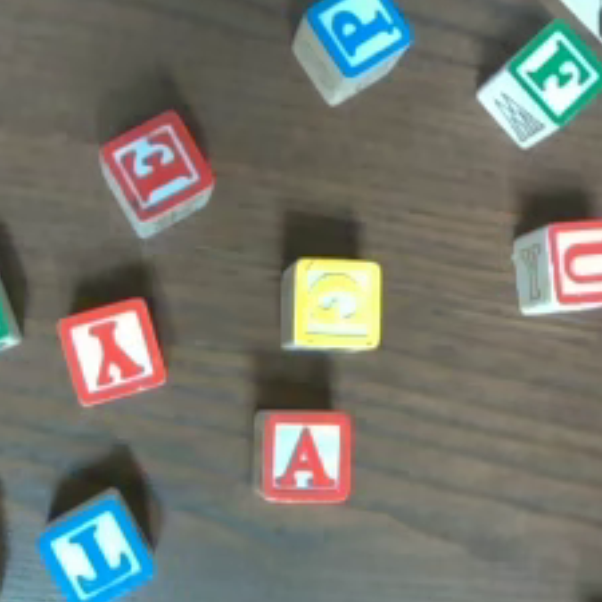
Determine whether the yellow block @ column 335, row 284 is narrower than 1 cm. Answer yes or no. No.
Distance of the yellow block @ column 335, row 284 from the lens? Around 30.1 cm.
